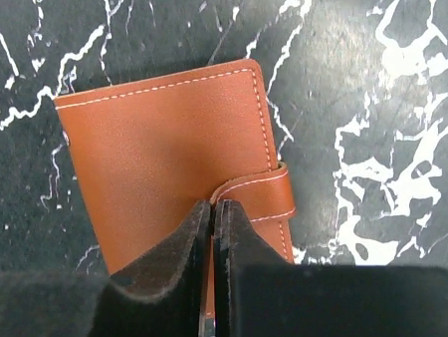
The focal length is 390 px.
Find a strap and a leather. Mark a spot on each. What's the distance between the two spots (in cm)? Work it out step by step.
Strap: pixel (266, 196), depth ≈ 15.1 cm
Leather: pixel (163, 144), depth ≈ 14.6 cm
Difference in the image plane ≈ 4.4 cm
Depth difference = 15.1 − 14.6 = 0.5 cm
Distance = √(difference in the image plane² + depth difference²) = √(4.4² + 0.5²) = 4.4 cm
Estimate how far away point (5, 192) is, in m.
0.177
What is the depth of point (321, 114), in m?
0.156
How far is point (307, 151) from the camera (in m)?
0.161
